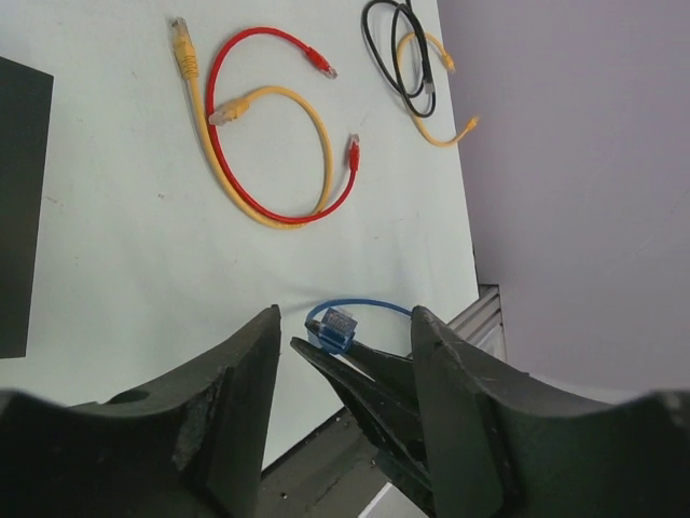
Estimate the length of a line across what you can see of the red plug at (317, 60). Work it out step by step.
Physical size ≈ 4.0 cm
Edge pixels: (307, 49), (334, 77)
Size in pixels = sqrt((334 - 307)^2 + (77 - 49)^2) = 39 px
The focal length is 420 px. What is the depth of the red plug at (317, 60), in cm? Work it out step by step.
Depth = focal length * physical size / size in pixels = 420 * 4.0 / 39 = 43.1 cm
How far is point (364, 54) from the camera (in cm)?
50.8
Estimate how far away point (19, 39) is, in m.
0.25
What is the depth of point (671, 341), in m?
0.65
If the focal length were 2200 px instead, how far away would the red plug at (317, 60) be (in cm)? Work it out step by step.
Depth = focal length * physical size / size in pixels = 2200 * 4.0 / 39 = 225.6 cm
